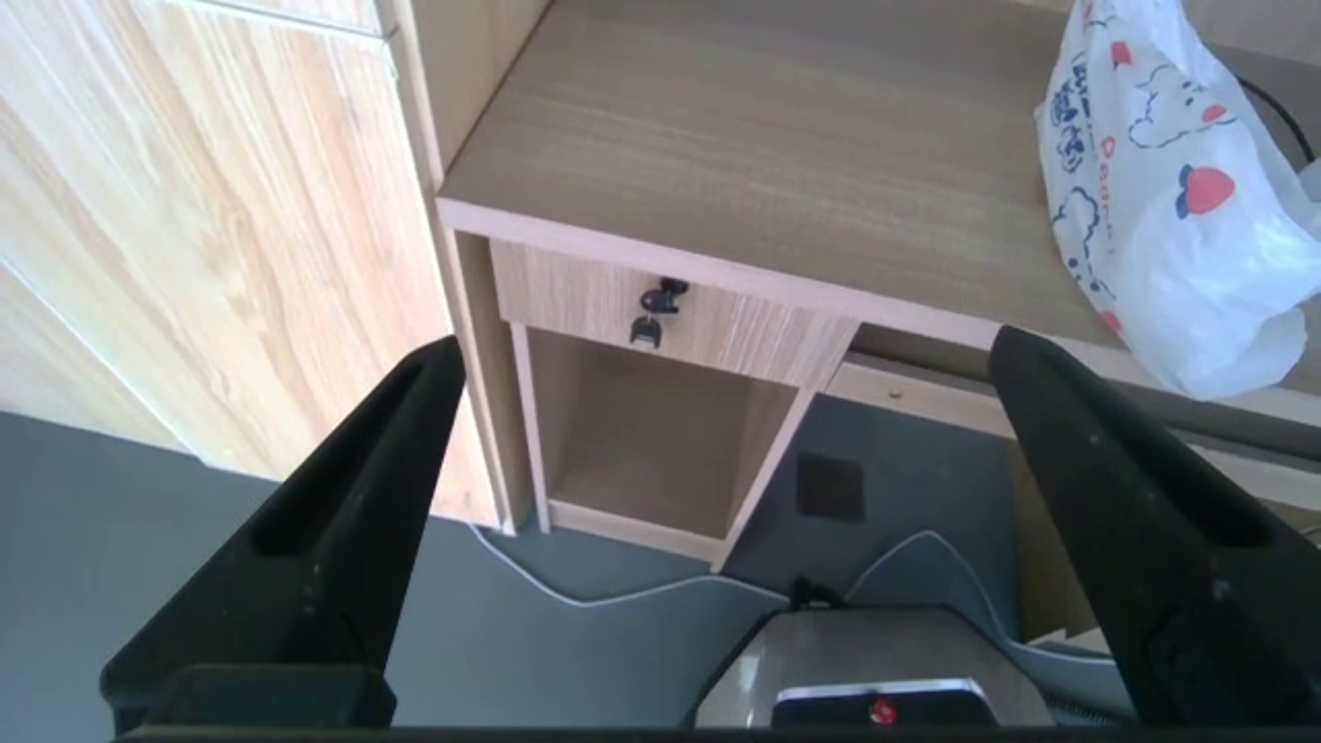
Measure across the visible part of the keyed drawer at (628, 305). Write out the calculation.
Real size ≈ 28.9 cm
Endpoints: (497, 276), (841, 353)
Size in pixels = sqrt((841 - 497)^2 + (353 - 276)^2) = 353 px
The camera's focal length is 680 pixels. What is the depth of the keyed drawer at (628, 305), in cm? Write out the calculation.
Distance = focal length * real size / size in pixels = 680 * 28.9 / 353 = 55.7 cm
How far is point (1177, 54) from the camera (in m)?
0.543
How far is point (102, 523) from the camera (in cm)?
114.7
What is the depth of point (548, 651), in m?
1.076
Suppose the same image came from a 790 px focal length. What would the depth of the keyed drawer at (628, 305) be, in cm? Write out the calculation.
Distance = focal length * real size / size in pixels = 790 * 28.9 / 353 = 64.7 cm
